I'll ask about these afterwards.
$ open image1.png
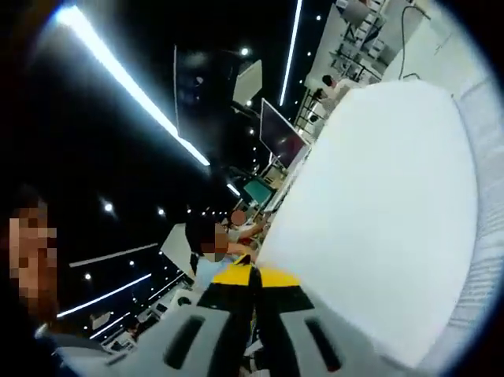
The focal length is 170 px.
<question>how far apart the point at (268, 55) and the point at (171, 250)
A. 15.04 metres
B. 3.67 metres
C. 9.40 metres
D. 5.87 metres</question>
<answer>D</answer>
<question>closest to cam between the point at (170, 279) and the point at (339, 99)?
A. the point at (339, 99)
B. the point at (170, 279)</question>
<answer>A</answer>
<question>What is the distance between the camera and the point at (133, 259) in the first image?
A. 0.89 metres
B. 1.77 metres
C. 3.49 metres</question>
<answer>C</answer>
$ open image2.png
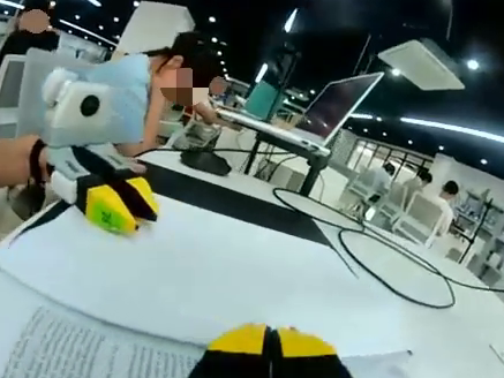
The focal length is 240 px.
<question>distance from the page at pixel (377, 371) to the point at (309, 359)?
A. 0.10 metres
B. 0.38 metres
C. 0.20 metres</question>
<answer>A</answer>
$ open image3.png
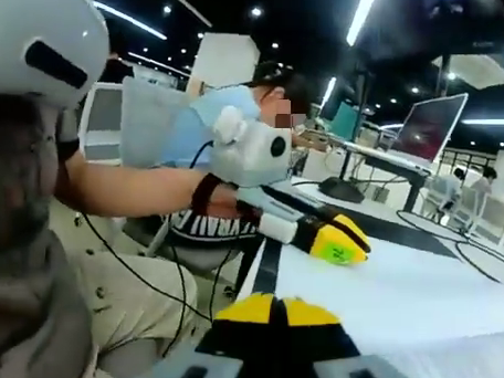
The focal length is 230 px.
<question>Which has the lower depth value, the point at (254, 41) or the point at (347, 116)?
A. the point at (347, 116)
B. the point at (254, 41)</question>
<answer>A</answer>
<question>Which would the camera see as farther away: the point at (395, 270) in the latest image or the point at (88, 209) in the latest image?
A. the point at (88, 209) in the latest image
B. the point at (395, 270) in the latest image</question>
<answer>A</answer>
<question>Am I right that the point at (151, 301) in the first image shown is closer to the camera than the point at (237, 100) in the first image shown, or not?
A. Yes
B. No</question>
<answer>B</answer>
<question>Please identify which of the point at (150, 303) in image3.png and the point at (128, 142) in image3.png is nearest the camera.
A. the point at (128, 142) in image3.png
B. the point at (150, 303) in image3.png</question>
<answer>B</answer>
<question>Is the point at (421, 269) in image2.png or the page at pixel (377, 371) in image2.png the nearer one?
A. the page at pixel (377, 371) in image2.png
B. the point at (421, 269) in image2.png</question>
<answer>A</answer>
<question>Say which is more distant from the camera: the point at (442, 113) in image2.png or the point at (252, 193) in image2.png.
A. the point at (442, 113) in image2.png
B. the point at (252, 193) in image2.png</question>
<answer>A</answer>
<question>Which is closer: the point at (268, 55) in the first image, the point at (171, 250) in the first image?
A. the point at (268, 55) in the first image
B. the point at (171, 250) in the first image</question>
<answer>A</answer>
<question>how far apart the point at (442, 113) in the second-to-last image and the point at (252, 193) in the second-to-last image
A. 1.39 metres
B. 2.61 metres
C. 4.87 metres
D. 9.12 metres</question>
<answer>C</answer>
